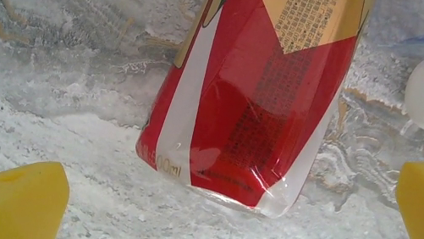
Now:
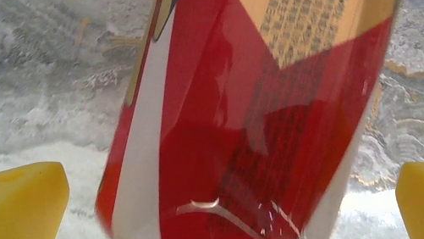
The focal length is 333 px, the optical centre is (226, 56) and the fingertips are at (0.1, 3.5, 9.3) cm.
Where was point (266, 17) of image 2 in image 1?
[279, 20]
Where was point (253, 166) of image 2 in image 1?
[259, 117]
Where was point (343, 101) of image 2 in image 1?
[321, 84]
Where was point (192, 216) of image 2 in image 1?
[213, 146]
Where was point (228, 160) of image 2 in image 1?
[243, 110]
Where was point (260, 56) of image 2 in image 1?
[273, 44]
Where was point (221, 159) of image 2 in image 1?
[239, 108]
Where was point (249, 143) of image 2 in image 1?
[258, 100]
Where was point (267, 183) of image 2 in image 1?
[265, 132]
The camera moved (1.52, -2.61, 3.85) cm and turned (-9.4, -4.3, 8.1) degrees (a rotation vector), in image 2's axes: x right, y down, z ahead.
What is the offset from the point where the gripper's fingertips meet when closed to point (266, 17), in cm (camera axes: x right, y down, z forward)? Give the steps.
In image 1: (279, 20)
Lens distortion: small
With the camera's turn undone = (279, 20) rotated by (9.4, 4.3, -8.1) degrees = (297, -47)
Disparity in y = -47 - 17 = -64 px
Pixels from centre = -47 - 56 = -103 px
Depth = (focal length * move down - pixels from centre * move ahead) / disparity = (333 * (-2.61) - (-103) * 3.85) / (-64) = (-869.13 - (-396.55)) / (-64) = -472.58 / (-64) = 7.4 cm
Right of the camera = (x - centre x) * depth / focal length = (266 - 226) * 7.4 / 333 = 0.9 cm
Down from the camera = (y - centre y) * depth / focal length = (17 - 56) * 7.4 / 333 = -0.9 cm
From the fingertips = (right, down, depth) - fingertips = (0.9, -0.9, 7.4) - (0.1, 3.5, 9.3) = (0.8, -4.4, -1.9) cm
Between the fingers? no
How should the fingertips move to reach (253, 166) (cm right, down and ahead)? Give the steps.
In image 1: (259, 117)
Lens distortion: small
With the camera's turn undone = (259, 117) rotated by (9.4, 4.3, -8.1) degrees = (288, 55)
Disparity in y = 55 - 166 = -111 px
Pixels from centre = 55 - 56 = -1 px
Depth = (focal length * move down - pixels from centre * move ahead) / disparity = (333 * (-2.61) - (-1) * 3.85) / (-111) = (-869.13 - (-3.85)) / (-111) = -865.28 / (-111) = 7.8 cm
Right of the camera = (x - centre x) * depth / focal length = (253 - 226) * 7.8 / 333 = 0.6 cm
Down from the camera = (y - centre y) * depth / focal length = (166 - 56) * 7.8 / 333 = 2.6 cm
From the fingertips = (right, down, depth) - fingertips = (0.6, 2.6, 7.8) - (0.1, 3.5, 9.3) = (0.5, -0.9, -1.5) cm
Between the fingers? maybe
